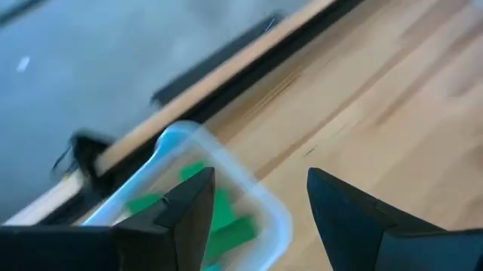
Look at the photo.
(1) Is the gripper pointing at the white bin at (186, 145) tightly enough, meaning within 4.6 cm? (yes/no)
Solution: no
(2) Give me the range from the camera to the white bin. Tell me briefly.
Solution: The depth is 28.6 cm.
